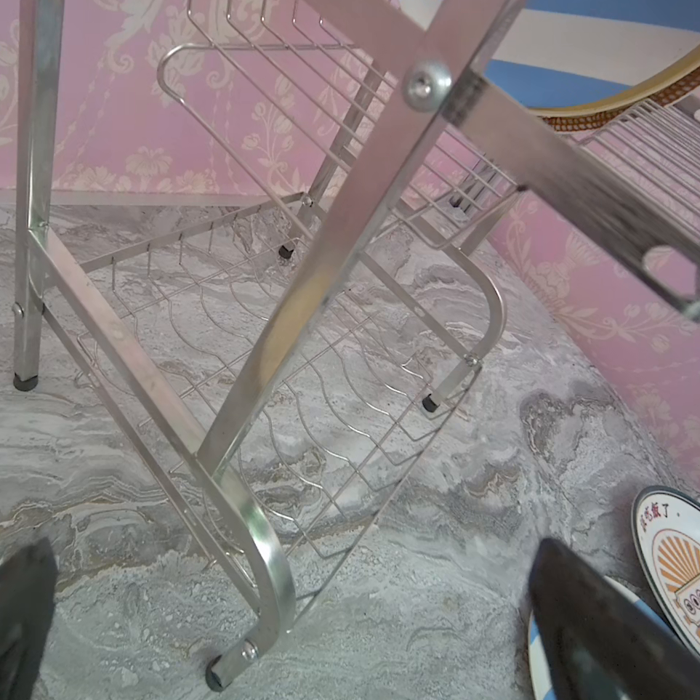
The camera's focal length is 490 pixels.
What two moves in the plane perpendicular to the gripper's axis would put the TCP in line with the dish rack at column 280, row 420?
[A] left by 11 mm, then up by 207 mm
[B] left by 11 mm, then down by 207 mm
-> B
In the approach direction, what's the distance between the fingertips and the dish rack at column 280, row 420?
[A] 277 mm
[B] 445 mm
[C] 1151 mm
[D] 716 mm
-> A
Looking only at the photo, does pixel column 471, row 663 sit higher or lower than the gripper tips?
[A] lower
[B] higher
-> A
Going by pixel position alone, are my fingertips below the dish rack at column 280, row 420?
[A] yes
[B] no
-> A
